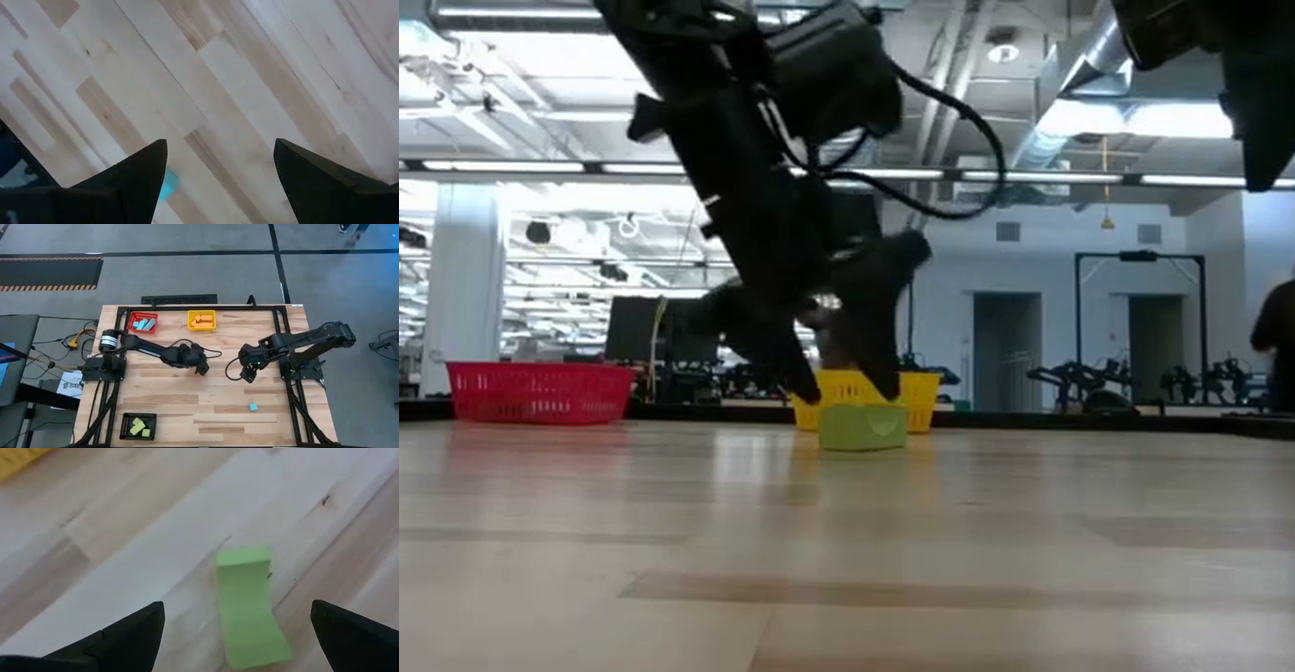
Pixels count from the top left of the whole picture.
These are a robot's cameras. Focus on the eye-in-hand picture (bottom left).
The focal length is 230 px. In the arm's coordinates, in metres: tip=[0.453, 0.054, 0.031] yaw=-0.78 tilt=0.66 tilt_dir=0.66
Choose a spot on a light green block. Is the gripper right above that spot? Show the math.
Light green block: pixel (249, 608)
Going straight down, the gripper lands at: (232, 615)
Error right in the picture ≈ 0.009 m
Error up in the picture ≈ 0.003 m
Picture right, in the arm's axes = (cos(yaw), sin(yaw)) = (cos(-0.78), sin(-0.78)) = (0.711, -0.703)
Picture up, in the arm's axes = (-sin(yaw), cos(yaw)) = (0.703, 0.711)
Move = error right × picture right + error up × picture up = 0.009 × (0.711, -0.703) + 0.003 × (0.703, 0.711) = (0.009, -0.004) m
New position = tip + move = (0.453, 0.054) + (0.009, -0.004) = (0.462, 0.050) m
Distance to move = √(0.009² + (-0.004)²) = 0.010 m
Lined up (within 0.02 m)? 0.010 < 0.02, so yes
